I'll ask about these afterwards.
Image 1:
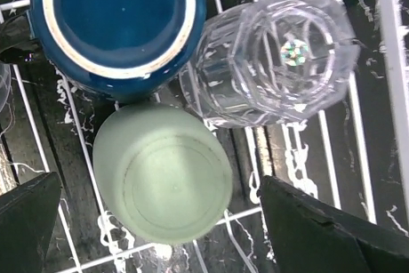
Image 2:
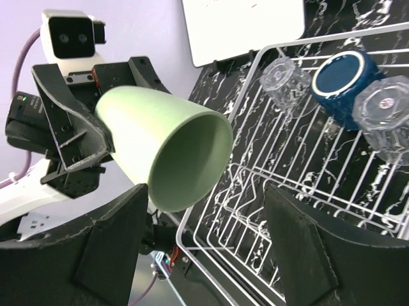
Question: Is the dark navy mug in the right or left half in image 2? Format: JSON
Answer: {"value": "right"}

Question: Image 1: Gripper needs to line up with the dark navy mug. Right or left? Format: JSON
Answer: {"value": "left"}

